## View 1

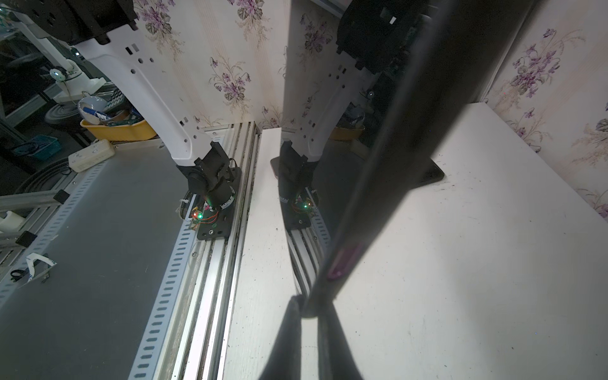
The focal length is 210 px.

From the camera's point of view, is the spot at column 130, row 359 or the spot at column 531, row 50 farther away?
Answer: That would be the spot at column 531, row 50.
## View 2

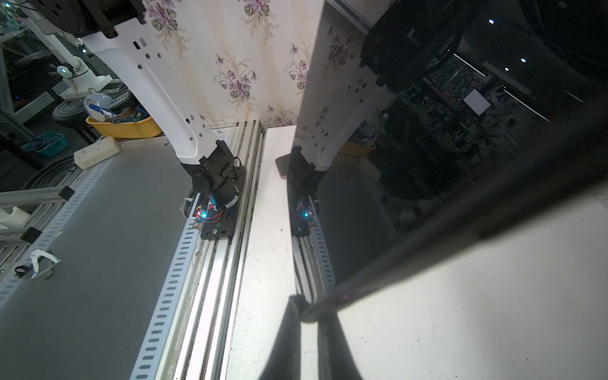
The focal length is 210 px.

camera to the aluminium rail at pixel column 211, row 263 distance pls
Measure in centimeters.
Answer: Looks like 43.1 centimetres.
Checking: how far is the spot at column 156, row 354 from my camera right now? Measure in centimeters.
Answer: It's roughly 34.2 centimetres from the lens.
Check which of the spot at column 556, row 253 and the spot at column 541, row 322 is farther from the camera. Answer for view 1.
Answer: I think the spot at column 556, row 253.
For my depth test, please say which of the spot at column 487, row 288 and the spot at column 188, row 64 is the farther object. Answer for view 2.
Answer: The spot at column 188, row 64.
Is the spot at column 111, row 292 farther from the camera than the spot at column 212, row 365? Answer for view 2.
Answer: Yes.
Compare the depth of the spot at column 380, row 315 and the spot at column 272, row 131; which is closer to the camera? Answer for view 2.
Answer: The spot at column 380, row 315 is closer.
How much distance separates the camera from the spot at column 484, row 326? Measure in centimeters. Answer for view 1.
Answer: Maybe 32.3 centimetres.
